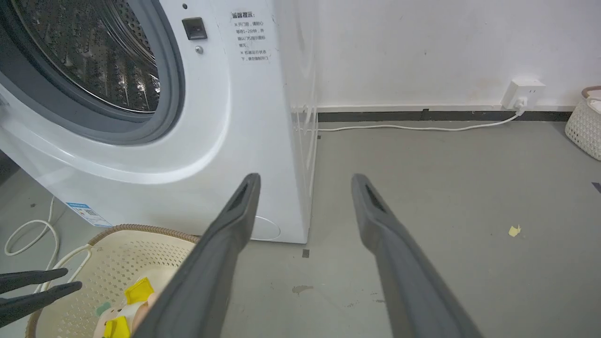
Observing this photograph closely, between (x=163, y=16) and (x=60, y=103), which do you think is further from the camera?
(x=60, y=103)

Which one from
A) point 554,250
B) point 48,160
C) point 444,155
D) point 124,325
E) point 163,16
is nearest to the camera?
point 163,16

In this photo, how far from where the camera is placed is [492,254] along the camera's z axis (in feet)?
1.679

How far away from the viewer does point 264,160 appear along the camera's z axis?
1.160ft

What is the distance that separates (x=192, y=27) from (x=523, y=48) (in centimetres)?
92.2

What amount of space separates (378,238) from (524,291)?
2.033ft

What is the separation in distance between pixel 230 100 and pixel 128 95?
0.350 m

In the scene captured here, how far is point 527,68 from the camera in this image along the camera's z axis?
0.698 metres

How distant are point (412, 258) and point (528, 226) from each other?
72.9 centimetres

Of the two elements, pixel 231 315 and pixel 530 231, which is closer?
pixel 231 315

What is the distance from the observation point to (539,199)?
1.944 feet

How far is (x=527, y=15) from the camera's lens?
60.0 centimetres

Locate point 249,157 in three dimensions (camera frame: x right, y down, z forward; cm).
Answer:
(-7.6, -1.5, 35.1)

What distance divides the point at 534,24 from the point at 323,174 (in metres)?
0.746

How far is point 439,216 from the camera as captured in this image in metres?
0.595

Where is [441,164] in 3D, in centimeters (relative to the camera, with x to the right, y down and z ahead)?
(44.8, -0.8, 71.3)

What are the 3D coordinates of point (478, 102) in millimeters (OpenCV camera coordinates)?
(626, -227, 783)

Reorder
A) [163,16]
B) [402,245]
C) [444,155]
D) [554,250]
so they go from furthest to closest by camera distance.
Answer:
[444,155] → [554,250] → [163,16] → [402,245]

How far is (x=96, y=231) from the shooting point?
2.150ft

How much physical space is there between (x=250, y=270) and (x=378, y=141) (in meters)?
0.587

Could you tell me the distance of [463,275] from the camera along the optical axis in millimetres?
488

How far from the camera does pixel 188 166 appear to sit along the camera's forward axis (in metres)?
0.410
